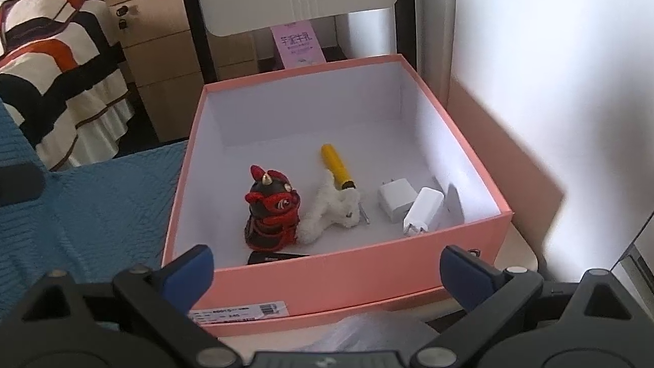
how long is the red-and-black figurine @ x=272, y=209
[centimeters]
9.6
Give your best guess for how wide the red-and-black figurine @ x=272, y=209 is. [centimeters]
5.5
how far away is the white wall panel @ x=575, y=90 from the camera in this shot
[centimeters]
28.2
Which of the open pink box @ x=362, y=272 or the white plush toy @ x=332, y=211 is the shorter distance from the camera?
open pink box
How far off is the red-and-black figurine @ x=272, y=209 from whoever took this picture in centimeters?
39.2
